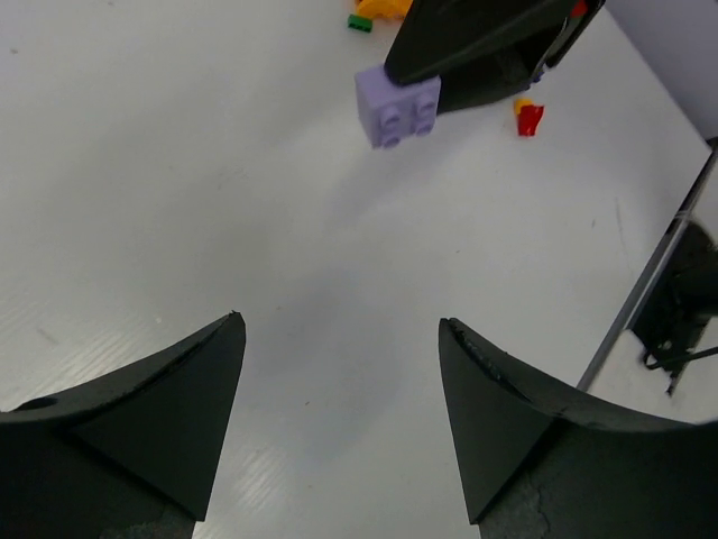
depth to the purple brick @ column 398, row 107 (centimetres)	18
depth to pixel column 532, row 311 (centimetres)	45
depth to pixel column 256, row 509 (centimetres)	33
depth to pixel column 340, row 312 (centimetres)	38
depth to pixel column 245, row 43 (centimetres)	38
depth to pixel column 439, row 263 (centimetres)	42
